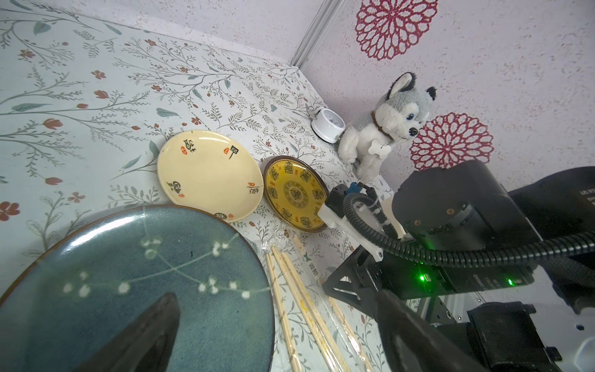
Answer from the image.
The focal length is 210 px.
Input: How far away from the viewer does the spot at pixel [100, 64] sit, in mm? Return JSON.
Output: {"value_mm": 309}
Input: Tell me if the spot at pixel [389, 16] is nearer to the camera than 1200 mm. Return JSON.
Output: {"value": true}
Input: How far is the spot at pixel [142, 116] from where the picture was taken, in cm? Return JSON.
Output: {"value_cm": 29.9}
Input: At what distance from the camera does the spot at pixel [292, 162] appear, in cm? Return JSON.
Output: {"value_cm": 41.6}
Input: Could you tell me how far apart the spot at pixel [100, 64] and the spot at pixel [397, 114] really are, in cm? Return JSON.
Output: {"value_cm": 54.5}
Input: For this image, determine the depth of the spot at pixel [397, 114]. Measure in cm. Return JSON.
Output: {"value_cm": 46.2}
